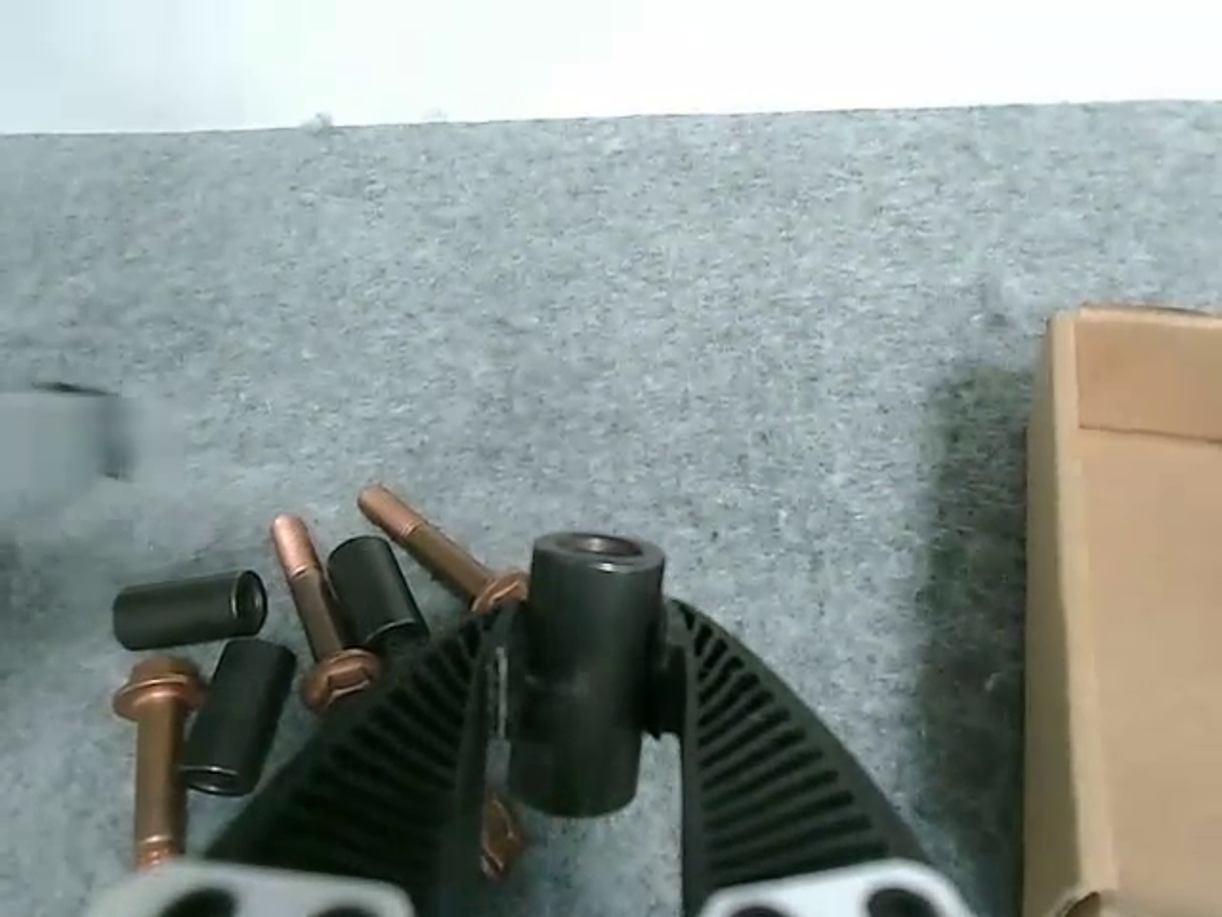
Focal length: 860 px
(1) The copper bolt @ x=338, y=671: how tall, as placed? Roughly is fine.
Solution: 15 millimetres
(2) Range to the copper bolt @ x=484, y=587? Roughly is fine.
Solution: 220 millimetres
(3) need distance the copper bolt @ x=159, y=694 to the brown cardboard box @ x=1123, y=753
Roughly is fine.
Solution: 221 millimetres
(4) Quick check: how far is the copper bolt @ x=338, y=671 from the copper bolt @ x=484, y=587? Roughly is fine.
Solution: 39 millimetres
